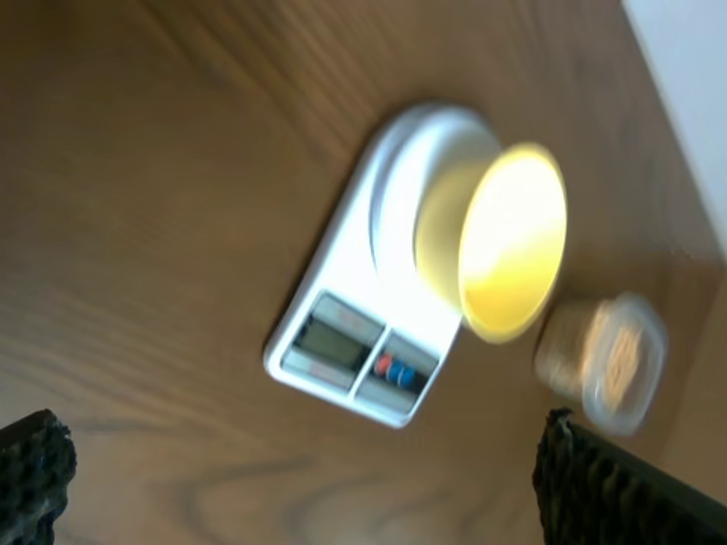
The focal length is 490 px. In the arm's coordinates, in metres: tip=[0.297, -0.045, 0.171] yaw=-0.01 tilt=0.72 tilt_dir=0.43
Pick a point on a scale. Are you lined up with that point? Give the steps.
Scale: at (361, 341)
Where the gripper would land if lowered vertically: (72, 290)
Gap right in the image: about 0.172 m
Gap up in the image: about -0.052 m
Image right, in the arm's axes = (cos(yaw), sin(yaw)) = (cos(-0.01), sin(-0.01)) = (1.000, -0.010)
Image up, in the arm's axes = (-sin(yaw), cos(yaw)) = (0.010, 1.000)
Move = gap right * image right + gap up * image up = 0.172 * (1.000, -0.010) + (-0.052) * (0.010, 1.000) = (0.171, -0.054) m
Goal = tip + move = (0.297, -0.045) + (0.171, -0.054) = (0.468, -0.099) m
Distance to move = sqrt(0.171^2 + (-0.054)^2) = 0.179 m
Lined up (within 0.02 m)? 0.179 >= 0.02, so no
